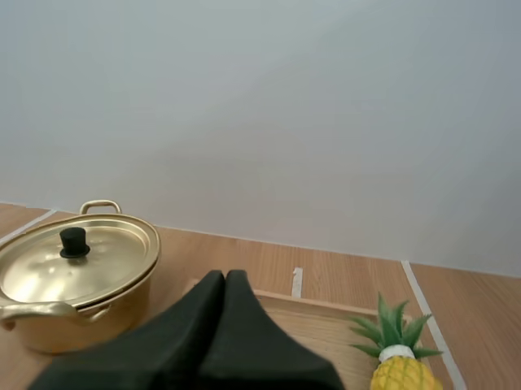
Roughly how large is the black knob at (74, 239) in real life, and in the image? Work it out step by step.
True size: about 3.1 cm
Endpoints: (74, 227), (75, 257)
Size in pixels = sqrt((75 - 74)^2 + (257 - 227)^2) = 30 px
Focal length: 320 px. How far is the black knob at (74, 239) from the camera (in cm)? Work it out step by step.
Distance = focal length * true size / size in pixels = 320 * 3.1 / 30 = 33.1 cm
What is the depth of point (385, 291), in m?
0.426
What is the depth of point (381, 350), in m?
0.276
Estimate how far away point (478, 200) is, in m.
0.439
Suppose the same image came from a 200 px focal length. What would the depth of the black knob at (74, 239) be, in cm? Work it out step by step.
Distance = focal length * true size / size in pixels = 200 * 3.1 / 30 = 20.7 cm
